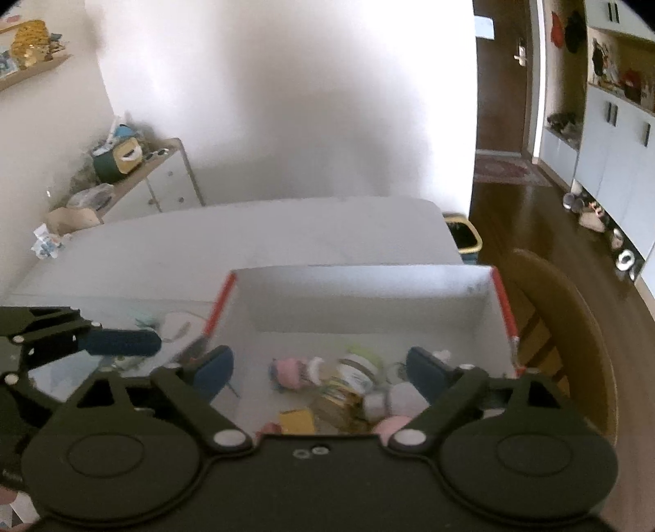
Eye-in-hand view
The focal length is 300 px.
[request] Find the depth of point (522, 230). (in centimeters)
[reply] 159.8 centimeters.
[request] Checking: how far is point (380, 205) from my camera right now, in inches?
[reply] 22.2 inches.
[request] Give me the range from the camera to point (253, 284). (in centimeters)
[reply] 32.5 centimeters.
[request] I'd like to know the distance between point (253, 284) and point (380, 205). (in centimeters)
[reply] 33.8 centimeters.
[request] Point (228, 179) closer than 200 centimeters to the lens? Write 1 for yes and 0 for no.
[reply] 1
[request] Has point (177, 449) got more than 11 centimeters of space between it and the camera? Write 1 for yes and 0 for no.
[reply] 0
